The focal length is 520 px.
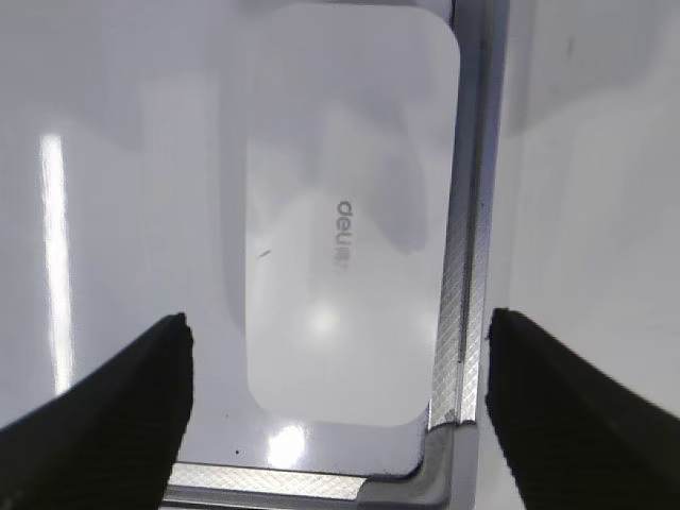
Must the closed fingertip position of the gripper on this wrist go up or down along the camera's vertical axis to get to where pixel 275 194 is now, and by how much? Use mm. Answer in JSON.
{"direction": "up", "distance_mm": 37}

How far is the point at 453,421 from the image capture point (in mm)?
196

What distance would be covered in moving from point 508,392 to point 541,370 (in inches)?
0.66

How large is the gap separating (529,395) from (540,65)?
0.412 feet

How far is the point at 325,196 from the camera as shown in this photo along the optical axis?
0.501 feet

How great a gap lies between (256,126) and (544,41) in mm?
102

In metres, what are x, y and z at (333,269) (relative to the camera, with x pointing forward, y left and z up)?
(0.157, 0.003, -0.010)

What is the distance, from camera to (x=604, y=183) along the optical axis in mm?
185

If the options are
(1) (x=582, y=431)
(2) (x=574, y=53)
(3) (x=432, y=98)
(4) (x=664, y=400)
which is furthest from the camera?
(4) (x=664, y=400)

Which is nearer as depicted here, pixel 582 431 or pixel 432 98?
pixel 582 431

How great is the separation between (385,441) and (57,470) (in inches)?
6.09

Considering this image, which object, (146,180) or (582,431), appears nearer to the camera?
(582,431)

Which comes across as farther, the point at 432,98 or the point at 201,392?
the point at 201,392

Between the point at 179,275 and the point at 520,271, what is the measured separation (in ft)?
0.420

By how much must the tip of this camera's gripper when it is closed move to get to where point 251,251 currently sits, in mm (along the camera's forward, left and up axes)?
(38, 27, 21)

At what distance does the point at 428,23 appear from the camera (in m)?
0.150

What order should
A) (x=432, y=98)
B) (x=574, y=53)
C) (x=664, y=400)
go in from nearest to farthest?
(x=432, y=98) < (x=574, y=53) < (x=664, y=400)

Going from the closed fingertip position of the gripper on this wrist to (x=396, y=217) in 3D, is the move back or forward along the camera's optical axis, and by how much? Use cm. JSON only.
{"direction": "forward", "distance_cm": 3.2}

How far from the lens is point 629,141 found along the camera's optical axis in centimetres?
18.2

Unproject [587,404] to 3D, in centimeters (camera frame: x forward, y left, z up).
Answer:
(8.0, -3.7, -2.6)

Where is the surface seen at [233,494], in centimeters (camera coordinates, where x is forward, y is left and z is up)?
(20.9, 4.3, -10.3)

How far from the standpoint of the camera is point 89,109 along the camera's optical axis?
0.614 feet

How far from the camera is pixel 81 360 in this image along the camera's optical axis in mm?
207

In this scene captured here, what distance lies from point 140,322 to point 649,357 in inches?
7.59

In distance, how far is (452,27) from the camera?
6.73 inches

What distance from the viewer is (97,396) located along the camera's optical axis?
8.3 cm

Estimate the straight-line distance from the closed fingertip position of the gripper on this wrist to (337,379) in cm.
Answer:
5.2
